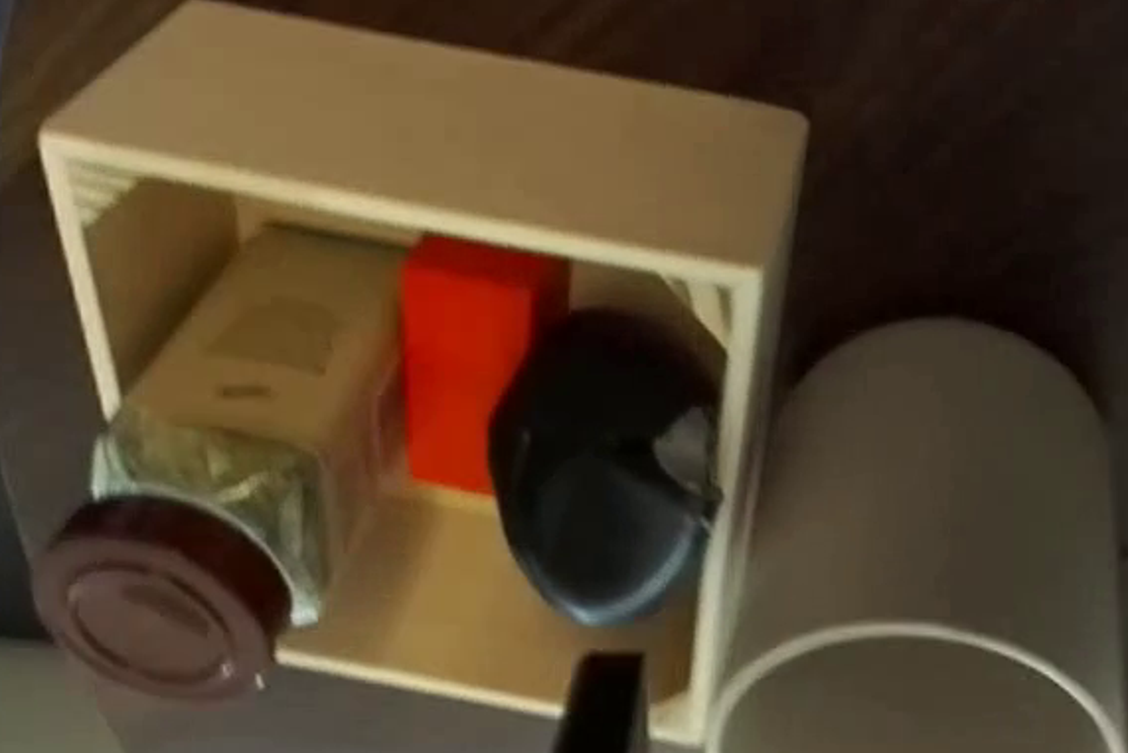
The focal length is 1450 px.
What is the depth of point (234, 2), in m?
0.299
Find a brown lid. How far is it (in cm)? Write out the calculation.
Pixel: (159, 587)
Edge pixels: (49, 547), (272, 643)
Apparent span = sqrt((272 - 49)**2 + (643 - 547)**2) = 243 px
Physical span ~ 4.2 cm
Depth = focal length * physical span / apparent span = 1450 * 4.2 / 243 = 25.1 cm
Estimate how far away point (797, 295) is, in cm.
33.1
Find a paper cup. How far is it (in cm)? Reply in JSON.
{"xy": [923, 726], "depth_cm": 31.9}
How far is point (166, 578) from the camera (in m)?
0.259
